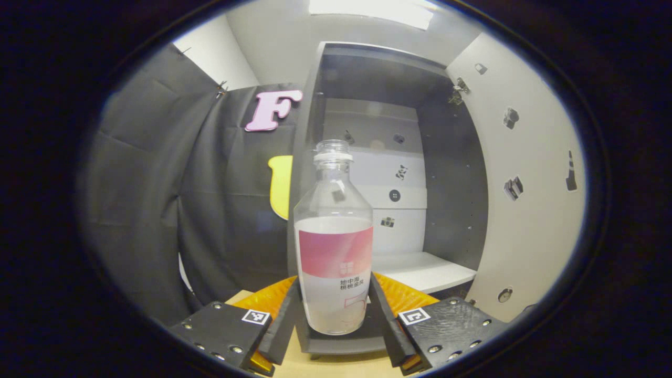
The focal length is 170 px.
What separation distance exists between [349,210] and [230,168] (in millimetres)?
823

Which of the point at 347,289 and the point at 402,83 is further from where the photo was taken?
the point at 402,83

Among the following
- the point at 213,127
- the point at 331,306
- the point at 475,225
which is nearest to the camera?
the point at 331,306

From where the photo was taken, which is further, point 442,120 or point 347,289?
point 442,120

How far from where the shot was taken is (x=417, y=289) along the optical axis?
0.771 feet

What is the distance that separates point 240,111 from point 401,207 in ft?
3.431

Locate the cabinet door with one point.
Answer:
(524, 174)

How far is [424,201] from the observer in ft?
1.694

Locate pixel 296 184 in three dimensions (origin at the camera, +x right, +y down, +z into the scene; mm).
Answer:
(-48, -10, 204)

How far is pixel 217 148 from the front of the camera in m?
0.729

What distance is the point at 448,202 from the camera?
397 millimetres

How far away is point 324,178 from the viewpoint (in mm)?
120

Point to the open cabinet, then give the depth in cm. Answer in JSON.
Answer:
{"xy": [388, 200], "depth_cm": 51.5}

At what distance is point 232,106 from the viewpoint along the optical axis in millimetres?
799

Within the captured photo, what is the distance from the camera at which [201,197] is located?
66.4cm

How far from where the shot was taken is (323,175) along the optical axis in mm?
121

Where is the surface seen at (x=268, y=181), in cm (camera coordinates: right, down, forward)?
(-30.3, -4.9, 71.9)

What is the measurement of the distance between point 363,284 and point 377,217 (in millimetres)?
412

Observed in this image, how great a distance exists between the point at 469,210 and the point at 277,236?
2.299 ft
